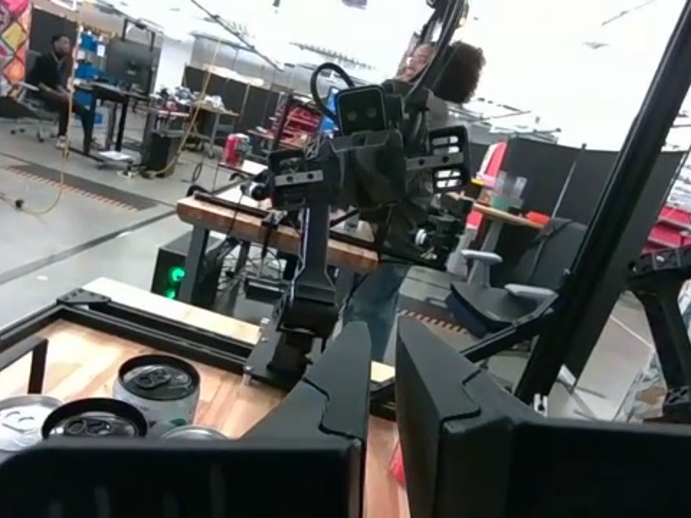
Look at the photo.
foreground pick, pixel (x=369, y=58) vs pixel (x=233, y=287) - Pixel (x=233, y=287)
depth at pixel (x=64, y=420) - 0.8 feet
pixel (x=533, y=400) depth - 2.3 feet
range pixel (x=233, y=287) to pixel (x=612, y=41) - 13.3 feet
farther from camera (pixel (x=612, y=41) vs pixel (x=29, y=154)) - Pixel (x=29, y=154)
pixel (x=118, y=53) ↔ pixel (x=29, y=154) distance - 5.1 feet
